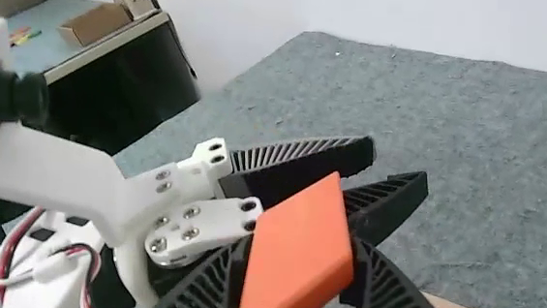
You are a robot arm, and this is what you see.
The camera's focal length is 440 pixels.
Prompt: What's the physical length of the cardboard box in m?
Response: 0.20

